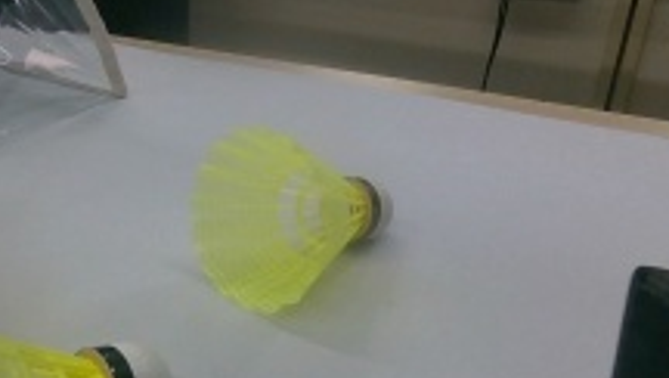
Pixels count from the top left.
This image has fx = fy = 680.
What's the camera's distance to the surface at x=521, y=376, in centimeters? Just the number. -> 21.4
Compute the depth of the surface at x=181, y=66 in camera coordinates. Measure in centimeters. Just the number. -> 52.4
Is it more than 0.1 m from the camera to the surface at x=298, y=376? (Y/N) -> Y
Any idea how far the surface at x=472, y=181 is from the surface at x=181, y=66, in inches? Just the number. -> 10.8
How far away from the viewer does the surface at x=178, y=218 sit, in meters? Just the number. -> 0.297
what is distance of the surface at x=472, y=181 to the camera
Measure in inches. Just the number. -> 13.7
